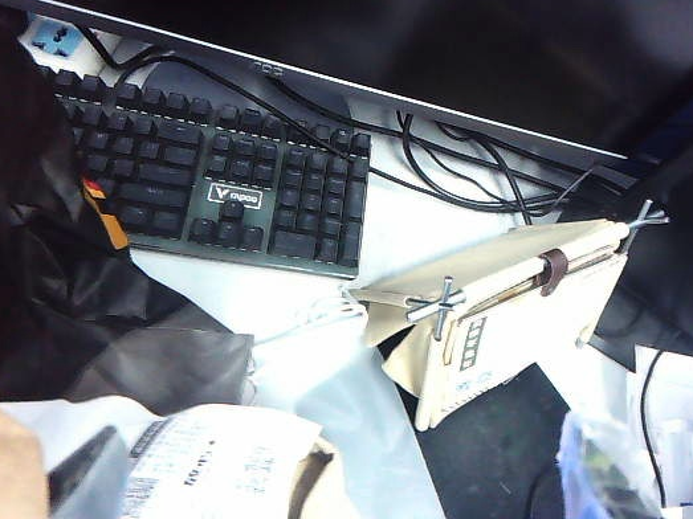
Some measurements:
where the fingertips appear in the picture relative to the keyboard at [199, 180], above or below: below
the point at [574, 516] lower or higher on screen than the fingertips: lower
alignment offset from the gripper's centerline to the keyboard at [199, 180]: left 166 mm, down 168 mm
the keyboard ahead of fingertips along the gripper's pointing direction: 370 mm
